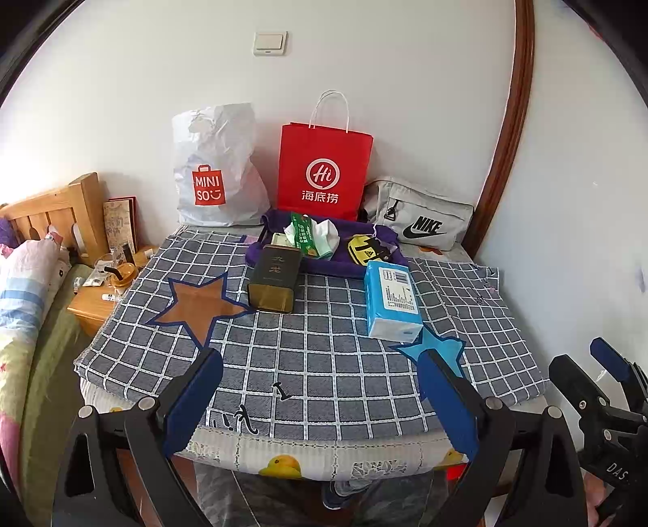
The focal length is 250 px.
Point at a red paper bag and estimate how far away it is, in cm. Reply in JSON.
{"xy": [324, 170], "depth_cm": 59.1}
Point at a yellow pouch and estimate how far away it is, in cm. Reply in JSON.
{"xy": [367, 249], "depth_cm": 58.9}
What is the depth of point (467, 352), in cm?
40.6
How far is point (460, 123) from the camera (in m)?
0.59
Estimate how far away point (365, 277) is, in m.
0.51
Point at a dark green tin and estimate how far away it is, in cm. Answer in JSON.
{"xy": [274, 278], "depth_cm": 40.8}
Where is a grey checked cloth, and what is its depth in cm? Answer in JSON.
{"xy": [316, 365], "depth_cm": 36.3}
